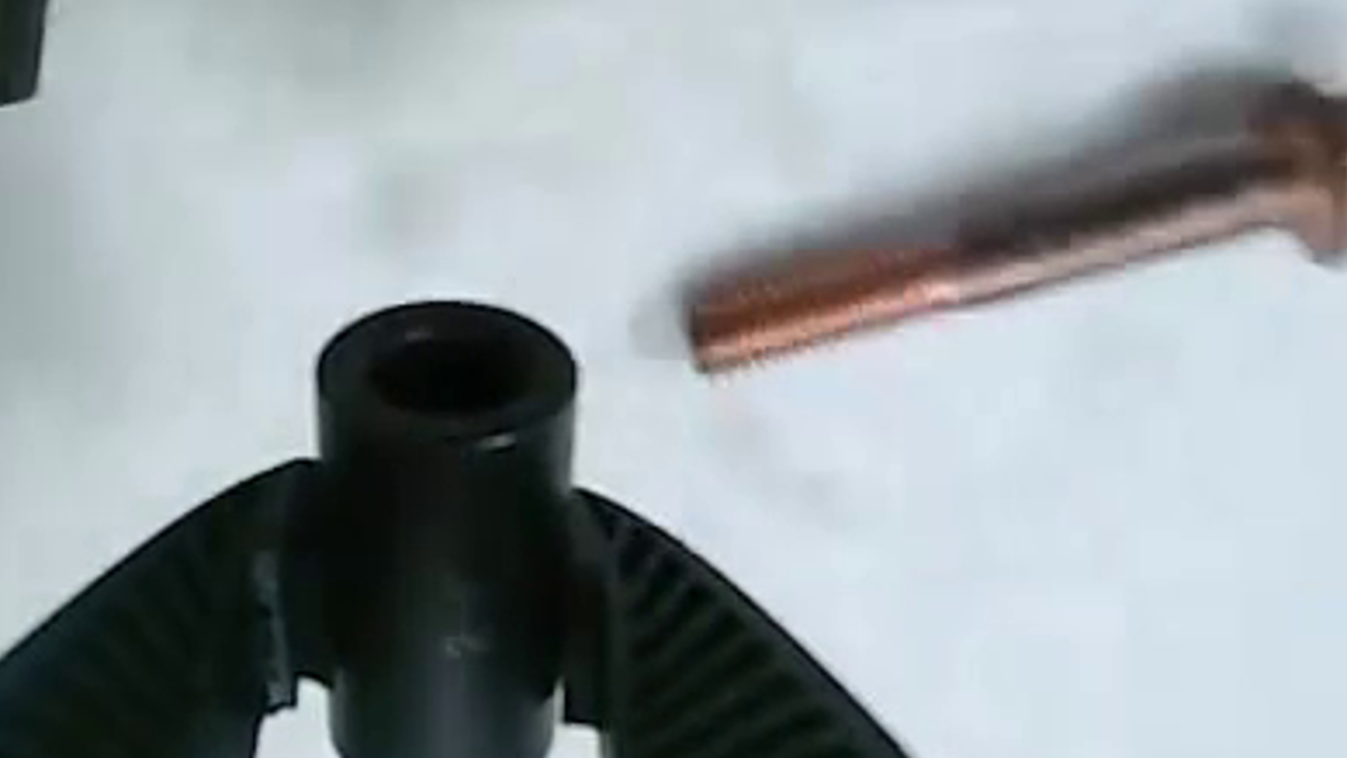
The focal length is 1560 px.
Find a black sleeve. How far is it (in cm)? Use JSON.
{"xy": [451, 590], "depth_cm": 11.6}
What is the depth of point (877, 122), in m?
0.167
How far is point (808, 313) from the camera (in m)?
0.167
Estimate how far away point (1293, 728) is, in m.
0.196
